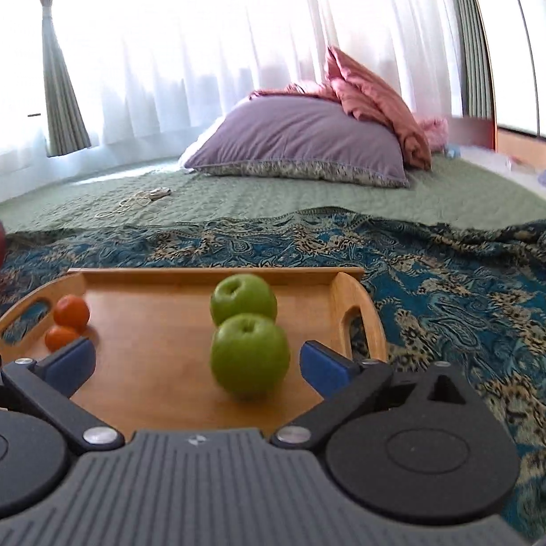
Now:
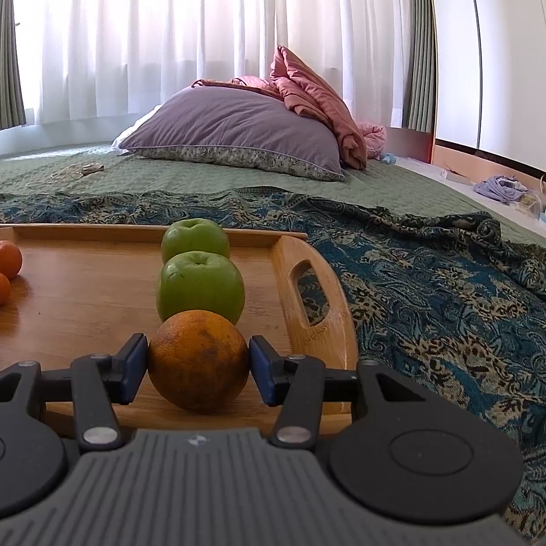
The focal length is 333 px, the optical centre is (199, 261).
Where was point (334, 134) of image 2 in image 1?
[396, 136]
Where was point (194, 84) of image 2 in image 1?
[251, 95]
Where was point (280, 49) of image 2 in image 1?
[332, 50]
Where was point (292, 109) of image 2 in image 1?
[351, 113]
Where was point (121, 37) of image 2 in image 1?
[172, 52]
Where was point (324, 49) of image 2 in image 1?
[375, 42]
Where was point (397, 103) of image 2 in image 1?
[455, 90]
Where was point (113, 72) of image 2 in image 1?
[170, 87]
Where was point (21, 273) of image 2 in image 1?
[90, 323]
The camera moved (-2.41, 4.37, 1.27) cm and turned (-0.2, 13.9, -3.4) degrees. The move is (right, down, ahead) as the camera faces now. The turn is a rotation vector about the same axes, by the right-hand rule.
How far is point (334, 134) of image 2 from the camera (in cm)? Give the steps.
Same point in image 1: (396, 136)
Lens distortion: too large to triangulate
Estimated depth ≈ 88.2 cm
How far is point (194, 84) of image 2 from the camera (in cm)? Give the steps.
Same point in image 1: (251, 95)
Lens distortion: too large to triangulate
Estimated depth ≈ 103.5 cm
